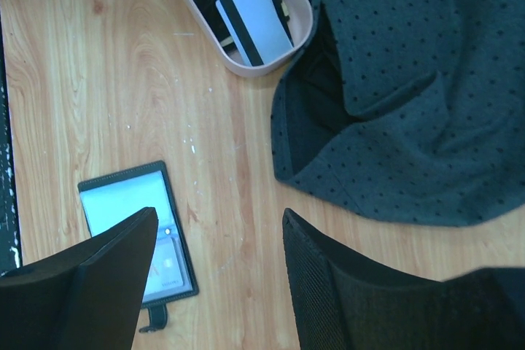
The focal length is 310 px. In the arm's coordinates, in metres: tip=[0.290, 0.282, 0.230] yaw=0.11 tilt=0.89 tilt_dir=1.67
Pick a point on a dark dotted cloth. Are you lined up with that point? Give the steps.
Dark dotted cloth: pixel (406, 117)
Going straight down, the gripper lands at: (221, 195)
Offset right in the picture: about 0.166 m
Offset up in the picture: about 0.074 m
Picture right, in the arm's axes = (cos(yaw), sin(yaw)) = (cos(0.11), sin(0.11)) = (0.994, 0.110)
Picture up, in the arm's axes = (-sin(yaw), cos(yaw)) = (-0.110, 0.994)
Move = offset right * picture right + offset up * picture up = 0.166 * (0.994, 0.110) + 0.074 * (-0.110, 0.994) = (0.157, 0.092) m
New position = tip + move = (0.290, 0.282) + (0.157, 0.092) = (0.447, 0.374) m
Length of the move = sqrt(0.157^2 + 0.092^2) = 0.182 m
Lined up (within 0.02 m)? 0.182 >= 0.02, so no
